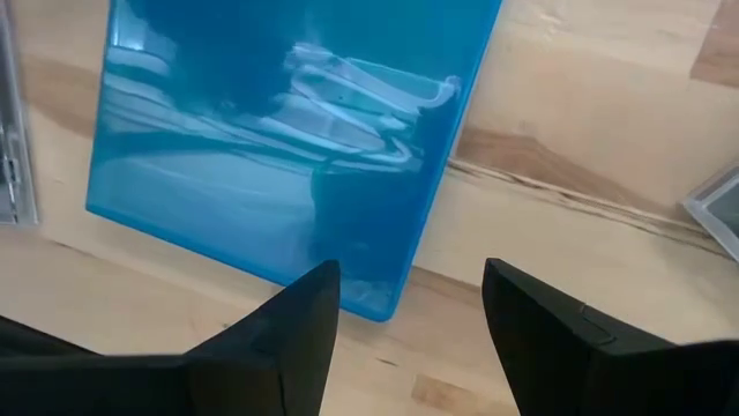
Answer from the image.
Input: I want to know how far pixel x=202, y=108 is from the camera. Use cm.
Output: 14.2 centimeters, roughly.
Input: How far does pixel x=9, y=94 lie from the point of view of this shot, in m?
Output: It's about 0.166 meters away.
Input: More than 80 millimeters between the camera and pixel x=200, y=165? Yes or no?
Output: yes
